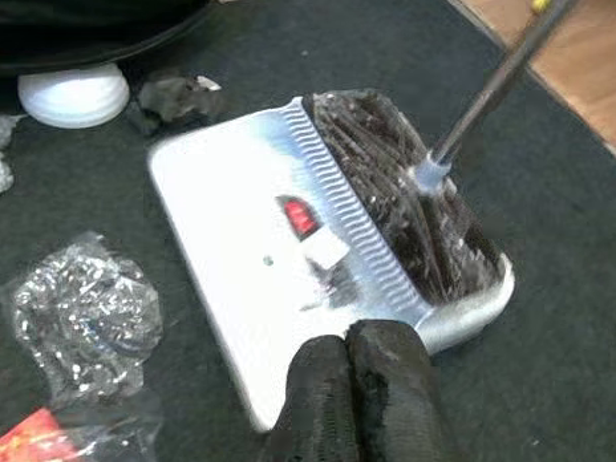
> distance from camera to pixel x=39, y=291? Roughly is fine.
41 centimetres.
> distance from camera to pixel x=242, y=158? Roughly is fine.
52 centimetres.
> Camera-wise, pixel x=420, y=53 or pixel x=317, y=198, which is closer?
Pixel x=317, y=198.
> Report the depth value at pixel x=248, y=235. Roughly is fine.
48 centimetres.
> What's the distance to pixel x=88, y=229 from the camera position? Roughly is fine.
46 centimetres.
